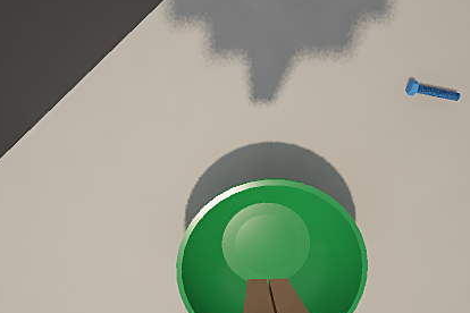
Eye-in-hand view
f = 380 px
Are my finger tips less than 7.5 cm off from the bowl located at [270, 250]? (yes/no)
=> no
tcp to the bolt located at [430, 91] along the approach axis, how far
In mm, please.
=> 123
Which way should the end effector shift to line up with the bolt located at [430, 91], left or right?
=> right
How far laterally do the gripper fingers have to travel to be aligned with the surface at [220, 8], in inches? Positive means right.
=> -0.6
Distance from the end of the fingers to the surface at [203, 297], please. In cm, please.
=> 13.0
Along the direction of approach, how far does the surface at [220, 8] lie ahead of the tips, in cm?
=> 12.7
